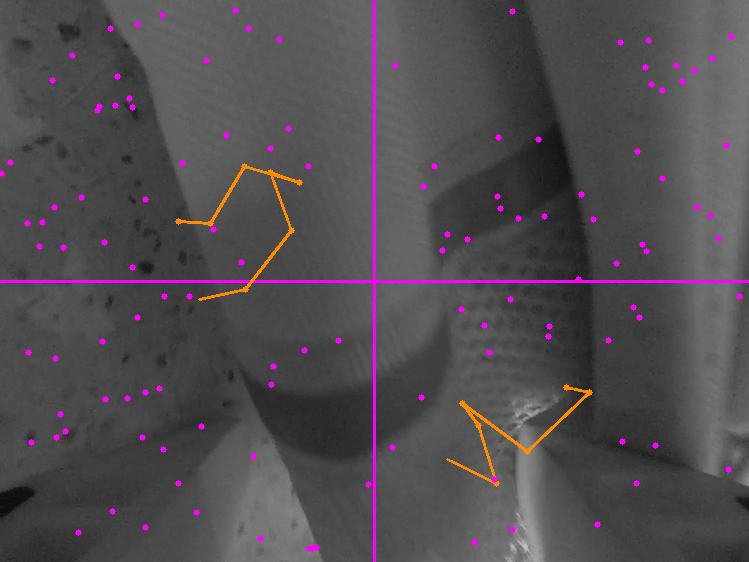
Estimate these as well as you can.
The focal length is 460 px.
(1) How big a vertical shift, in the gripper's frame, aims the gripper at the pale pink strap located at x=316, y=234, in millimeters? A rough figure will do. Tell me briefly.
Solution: 49 mm up.
